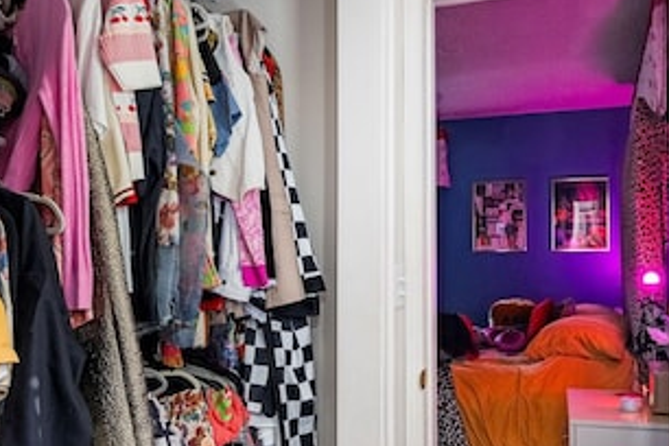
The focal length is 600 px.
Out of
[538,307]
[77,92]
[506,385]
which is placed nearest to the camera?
[77,92]

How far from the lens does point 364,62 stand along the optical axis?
1.63 meters

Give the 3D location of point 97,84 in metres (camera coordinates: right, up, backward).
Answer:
(-0.45, 0.26, -1.24)

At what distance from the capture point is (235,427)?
4.73 ft

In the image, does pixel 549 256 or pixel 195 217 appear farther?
pixel 549 256

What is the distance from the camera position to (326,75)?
6.04 ft

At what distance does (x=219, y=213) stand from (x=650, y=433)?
169cm

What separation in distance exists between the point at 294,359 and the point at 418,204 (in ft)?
1.86

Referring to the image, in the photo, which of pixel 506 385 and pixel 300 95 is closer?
pixel 300 95

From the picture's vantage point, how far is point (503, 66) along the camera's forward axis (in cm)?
387

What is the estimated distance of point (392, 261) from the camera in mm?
1608

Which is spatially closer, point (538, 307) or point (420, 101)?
point (420, 101)

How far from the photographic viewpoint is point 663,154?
263 centimetres

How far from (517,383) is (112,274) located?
2.14m

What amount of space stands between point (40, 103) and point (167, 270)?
38cm

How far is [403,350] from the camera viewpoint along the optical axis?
65.8 inches

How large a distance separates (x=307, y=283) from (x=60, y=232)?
0.64 meters

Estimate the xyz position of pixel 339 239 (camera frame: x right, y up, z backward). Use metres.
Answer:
(0.02, -0.05, -1.65)

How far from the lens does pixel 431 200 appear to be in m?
1.80

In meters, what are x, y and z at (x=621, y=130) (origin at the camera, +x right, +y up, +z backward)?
(2.37, 0.76, -4.72)

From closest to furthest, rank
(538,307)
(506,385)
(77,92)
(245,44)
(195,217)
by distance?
(77,92)
(195,217)
(245,44)
(506,385)
(538,307)

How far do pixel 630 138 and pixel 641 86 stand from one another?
3.75 ft

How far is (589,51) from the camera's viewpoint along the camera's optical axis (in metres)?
3.54
